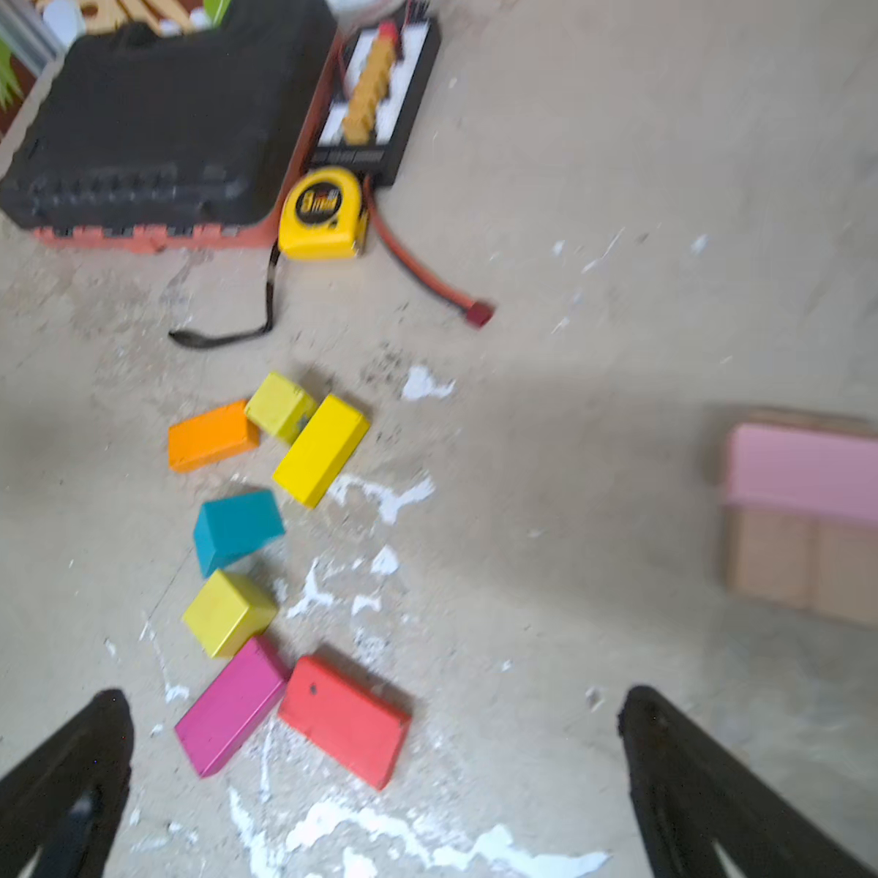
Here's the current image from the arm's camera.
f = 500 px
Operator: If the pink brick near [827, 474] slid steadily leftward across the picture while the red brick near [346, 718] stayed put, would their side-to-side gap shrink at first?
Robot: yes
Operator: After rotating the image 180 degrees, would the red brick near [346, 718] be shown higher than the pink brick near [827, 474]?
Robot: yes
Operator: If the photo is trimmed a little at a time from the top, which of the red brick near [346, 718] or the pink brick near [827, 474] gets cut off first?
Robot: the pink brick
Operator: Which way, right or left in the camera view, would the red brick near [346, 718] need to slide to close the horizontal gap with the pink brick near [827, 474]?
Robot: right
